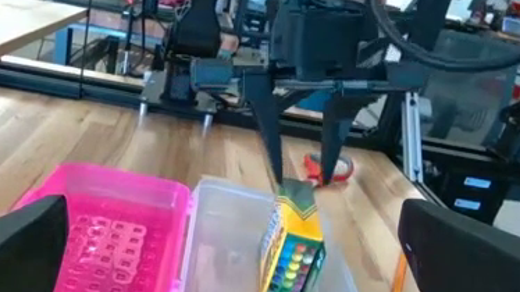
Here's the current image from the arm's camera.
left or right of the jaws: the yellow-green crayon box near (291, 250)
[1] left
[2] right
[2]
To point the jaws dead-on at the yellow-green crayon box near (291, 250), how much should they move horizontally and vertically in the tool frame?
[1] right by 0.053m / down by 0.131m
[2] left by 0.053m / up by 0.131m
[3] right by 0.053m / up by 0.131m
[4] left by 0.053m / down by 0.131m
[1]
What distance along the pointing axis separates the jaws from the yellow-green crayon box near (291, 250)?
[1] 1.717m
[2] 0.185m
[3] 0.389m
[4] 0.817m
[2]
